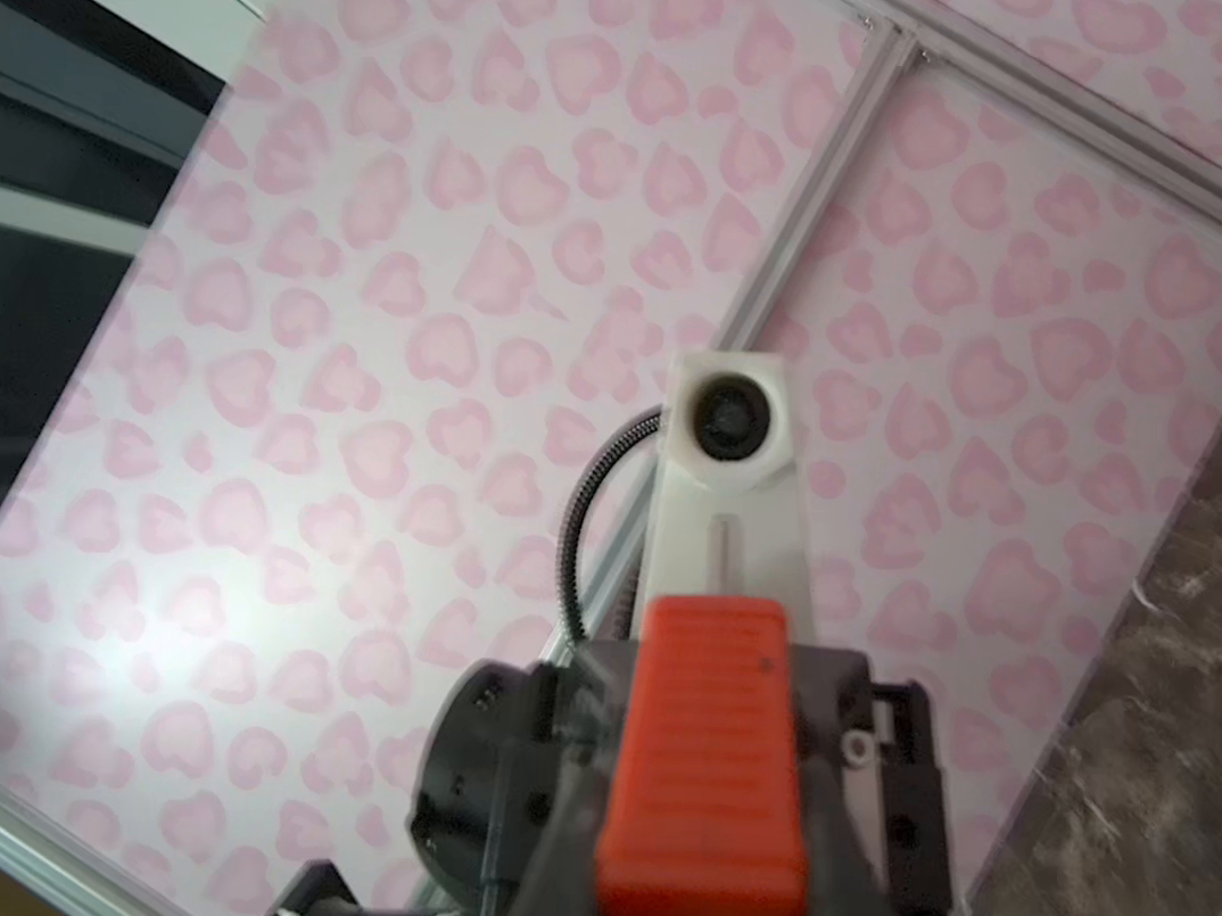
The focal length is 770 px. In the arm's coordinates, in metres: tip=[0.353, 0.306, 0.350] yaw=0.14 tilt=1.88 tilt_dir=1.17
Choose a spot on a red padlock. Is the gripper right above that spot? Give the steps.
Red padlock: at (709, 758)
Where the gripper would land: below the picture
Error right in the picture ≈ 0.011 m
Error up in the picture ≈ -0.015 m, after correcting for the viewing angle (in raw pixels, the point is above the landing spot)
Picture right, in the arm's axes = (cos(yaw), sin(yaw)) = (cos(0.14), sin(0.14)) = (0.990, 0.140)
Picture up, in the arm's axes = (-sin(yaw), cos(yaw)) = (-0.140, 0.990)
Move = error right * picture right + error up * picture up = 0.011 * (0.990, 0.140) + (-0.015) * (-0.140, 0.990) = (0.013, -0.013) m
Target = tip + move = (0.353, 0.306) + (0.013, -0.013) = (0.366, 0.293) m
Length of the move = sqrt(0.013^2 + (-0.013)^2) = 0.018 m
Lined up (within 0.02 m)? 0.018 < 0.02, so yes
